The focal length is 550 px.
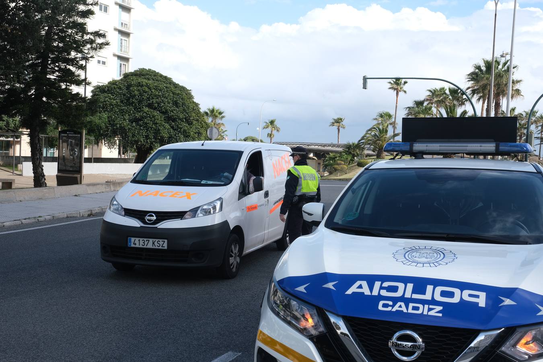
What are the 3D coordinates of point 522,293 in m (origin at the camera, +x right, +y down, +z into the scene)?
(1.19, 0.53, 2.59)

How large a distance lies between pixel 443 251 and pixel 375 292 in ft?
2.19

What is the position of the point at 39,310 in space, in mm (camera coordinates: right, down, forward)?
(-2305, 1286, 5422)

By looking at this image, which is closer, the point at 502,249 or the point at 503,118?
the point at 502,249

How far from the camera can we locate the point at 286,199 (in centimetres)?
769

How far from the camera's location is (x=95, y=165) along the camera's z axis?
3869cm

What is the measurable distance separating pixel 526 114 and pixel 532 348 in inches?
3023

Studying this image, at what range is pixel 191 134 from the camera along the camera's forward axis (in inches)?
1709

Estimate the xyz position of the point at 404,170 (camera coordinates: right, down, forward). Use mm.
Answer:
(1068, -82, 4383)

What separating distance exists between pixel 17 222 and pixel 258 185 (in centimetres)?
712

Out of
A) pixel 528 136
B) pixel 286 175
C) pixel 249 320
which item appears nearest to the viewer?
pixel 249 320

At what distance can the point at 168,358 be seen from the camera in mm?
4215

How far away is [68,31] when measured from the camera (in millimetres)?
19344

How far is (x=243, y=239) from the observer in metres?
7.25

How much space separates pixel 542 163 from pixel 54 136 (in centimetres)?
3095

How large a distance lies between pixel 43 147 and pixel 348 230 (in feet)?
115

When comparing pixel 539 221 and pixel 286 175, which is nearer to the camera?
pixel 539 221

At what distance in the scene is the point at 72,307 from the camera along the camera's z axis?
18.2 feet

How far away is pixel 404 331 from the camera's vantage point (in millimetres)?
2486

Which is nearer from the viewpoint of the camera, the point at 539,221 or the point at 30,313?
the point at 539,221

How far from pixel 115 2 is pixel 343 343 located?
227 feet

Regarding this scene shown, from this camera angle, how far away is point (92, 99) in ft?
70.3

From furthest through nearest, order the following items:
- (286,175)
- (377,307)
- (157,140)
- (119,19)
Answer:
(119,19), (157,140), (286,175), (377,307)
